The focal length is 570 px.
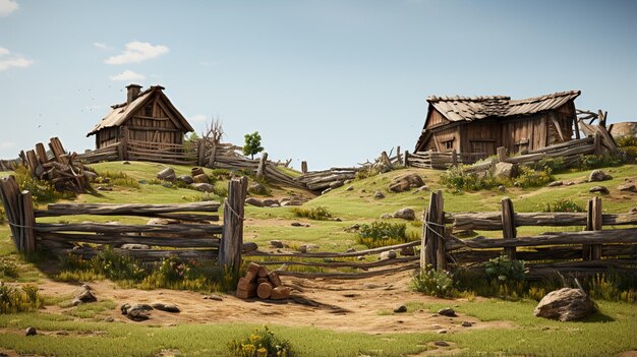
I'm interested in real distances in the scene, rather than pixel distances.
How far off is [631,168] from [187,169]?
24087 mm

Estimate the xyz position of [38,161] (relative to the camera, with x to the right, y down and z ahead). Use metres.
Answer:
(-11.12, -0.69, 22.50)

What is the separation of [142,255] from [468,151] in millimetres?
27041

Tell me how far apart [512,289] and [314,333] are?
4679 millimetres

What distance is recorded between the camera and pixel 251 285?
11.0 metres

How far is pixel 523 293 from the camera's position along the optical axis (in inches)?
417

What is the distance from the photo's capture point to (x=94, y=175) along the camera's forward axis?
25.2m

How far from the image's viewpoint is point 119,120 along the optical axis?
125 ft

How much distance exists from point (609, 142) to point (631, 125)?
77.6 feet

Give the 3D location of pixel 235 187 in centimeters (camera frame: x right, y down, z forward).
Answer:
(-175, 19, 1199)

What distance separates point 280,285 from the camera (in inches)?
442

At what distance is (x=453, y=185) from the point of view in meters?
25.9

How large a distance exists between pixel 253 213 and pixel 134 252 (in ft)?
28.7

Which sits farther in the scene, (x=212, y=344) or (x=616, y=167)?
(x=616, y=167)

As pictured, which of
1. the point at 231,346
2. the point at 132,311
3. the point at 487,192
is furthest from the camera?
the point at 487,192

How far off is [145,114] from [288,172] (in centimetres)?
1108

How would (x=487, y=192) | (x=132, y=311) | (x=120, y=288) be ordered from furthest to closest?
(x=487, y=192)
(x=120, y=288)
(x=132, y=311)

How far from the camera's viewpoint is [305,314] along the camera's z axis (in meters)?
9.86

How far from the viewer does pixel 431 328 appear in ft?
28.2

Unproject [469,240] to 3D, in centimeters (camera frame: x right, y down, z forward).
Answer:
(309, 127, 1160)

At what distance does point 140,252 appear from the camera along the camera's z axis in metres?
12.3

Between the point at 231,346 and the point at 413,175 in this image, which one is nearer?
the point at 231,346

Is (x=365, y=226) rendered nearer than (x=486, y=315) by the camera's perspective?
No
